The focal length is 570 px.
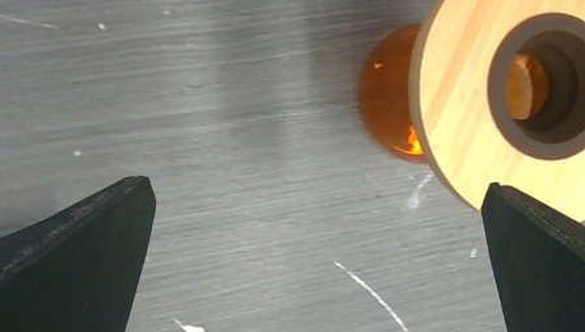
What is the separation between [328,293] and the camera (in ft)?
1.21

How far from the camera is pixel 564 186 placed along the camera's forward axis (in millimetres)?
232

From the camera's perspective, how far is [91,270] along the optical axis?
0.11 m

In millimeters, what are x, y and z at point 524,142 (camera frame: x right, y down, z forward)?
(95, -10, 226)

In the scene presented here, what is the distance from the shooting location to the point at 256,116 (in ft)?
1.13

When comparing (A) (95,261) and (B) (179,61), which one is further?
(B) (179,61)

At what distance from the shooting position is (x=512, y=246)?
0.410 ft

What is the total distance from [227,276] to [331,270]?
6.6cm

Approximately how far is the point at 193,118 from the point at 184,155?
0.02m

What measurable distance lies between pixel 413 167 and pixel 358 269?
76 millimetres

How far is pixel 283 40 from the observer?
34.2cm

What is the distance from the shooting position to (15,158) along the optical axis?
32.3cm

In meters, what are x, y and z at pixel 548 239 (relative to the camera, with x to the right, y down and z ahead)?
(0.048, 0.014, 0.104)

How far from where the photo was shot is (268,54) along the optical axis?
1.121ft

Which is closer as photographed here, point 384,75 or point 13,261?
point 13,261

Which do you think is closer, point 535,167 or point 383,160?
point 535,167

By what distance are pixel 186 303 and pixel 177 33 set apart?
0.16 meters

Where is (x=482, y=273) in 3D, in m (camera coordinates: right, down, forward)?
(0.131, 0.074, 0.390)

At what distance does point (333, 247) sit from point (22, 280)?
0.29 m

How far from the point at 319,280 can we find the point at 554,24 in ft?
0.70

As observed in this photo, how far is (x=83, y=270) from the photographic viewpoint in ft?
0.36

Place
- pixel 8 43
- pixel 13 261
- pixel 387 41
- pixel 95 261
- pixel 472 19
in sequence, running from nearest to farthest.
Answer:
pixel 13 261 → pixel 95 261 → pixel 472 19 → pixel 8 43 → pixel 387 41

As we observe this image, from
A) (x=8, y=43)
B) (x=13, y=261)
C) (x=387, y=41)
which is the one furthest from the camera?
(x=387, y=41)
